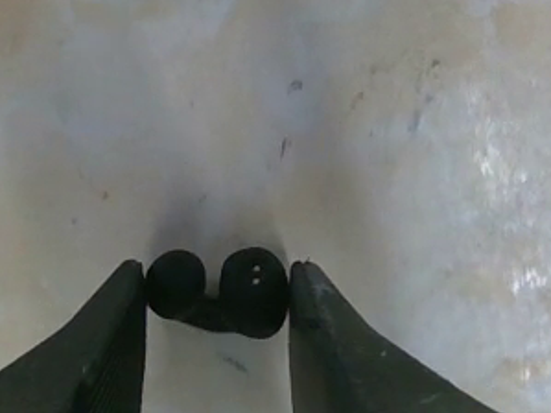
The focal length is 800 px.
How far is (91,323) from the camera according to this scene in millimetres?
110

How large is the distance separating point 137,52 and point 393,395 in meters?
0.091

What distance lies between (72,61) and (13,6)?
0.051 feet

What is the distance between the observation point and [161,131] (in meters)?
0.155

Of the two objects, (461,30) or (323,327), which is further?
(461,30)

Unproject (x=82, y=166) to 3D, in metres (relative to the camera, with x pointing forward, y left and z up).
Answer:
(0.155, 0.038, 0.008)

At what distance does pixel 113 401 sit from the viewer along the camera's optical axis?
9.3cm

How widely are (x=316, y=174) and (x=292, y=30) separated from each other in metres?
0.028

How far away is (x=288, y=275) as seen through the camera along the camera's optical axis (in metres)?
0.160

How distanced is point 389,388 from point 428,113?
0.080m

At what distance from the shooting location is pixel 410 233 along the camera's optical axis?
0.527ft

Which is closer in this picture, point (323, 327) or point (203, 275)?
point (323, 327)

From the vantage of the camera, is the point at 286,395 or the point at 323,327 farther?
the point at 286,395

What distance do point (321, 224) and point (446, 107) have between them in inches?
1.31

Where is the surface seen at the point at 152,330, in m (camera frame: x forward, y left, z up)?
(0.160, 0.025, -0.025)

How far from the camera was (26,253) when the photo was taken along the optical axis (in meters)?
0.156

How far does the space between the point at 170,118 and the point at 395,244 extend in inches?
2.00

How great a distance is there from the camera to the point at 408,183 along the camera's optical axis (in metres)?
0.159

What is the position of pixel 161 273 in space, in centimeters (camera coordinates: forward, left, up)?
(15.4, 2.2, -1.3)

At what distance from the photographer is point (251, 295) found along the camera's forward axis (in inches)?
6.04

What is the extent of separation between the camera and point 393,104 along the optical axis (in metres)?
0.157
